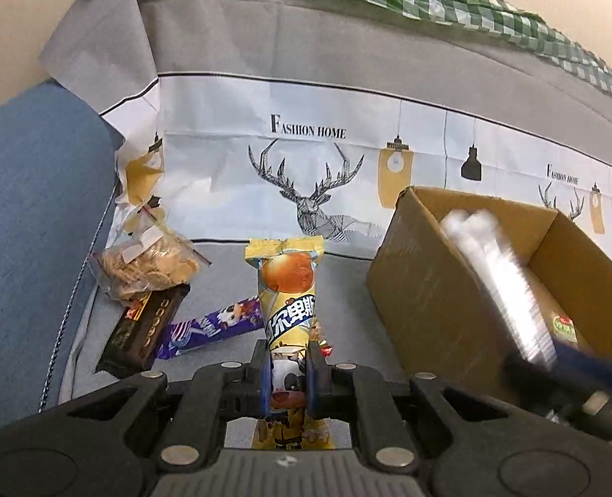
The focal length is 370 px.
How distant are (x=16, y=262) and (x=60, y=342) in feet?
0.304

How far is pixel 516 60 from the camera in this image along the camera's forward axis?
592 mm

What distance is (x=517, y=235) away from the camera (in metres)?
0.446

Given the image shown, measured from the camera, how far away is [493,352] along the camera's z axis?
8.78 inches

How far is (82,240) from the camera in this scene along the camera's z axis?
0.307 metres

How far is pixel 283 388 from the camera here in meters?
0.131

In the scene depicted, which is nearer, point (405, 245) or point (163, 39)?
point (405, 245)

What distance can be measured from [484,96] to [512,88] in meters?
0.086

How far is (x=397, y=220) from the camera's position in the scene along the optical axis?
36.9cm

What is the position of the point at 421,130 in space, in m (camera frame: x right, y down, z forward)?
(0.202, -0.206, 0.597)

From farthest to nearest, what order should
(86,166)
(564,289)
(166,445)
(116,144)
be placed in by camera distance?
1. (564,289)
2. (116,144)
3. (86,166)
4. (166,445)

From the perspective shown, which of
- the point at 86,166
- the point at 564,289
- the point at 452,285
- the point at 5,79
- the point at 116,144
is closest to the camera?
the point at 452,285

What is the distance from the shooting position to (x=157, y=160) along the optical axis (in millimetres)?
466

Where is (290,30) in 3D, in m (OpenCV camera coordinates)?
(-0.020, -0.335, 0.489)

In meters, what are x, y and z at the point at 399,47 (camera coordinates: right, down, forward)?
(0.160, -0.339, 0.537)

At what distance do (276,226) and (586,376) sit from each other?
0.399 meters

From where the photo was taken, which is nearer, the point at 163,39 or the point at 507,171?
the point at 163,39

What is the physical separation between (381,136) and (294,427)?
0.539 metres

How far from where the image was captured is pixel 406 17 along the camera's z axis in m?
0.512

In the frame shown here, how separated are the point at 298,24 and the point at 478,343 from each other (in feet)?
1.643

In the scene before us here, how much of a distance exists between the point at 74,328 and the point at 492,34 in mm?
789

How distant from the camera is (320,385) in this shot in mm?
103

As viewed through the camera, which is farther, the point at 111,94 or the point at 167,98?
the point at 167,98
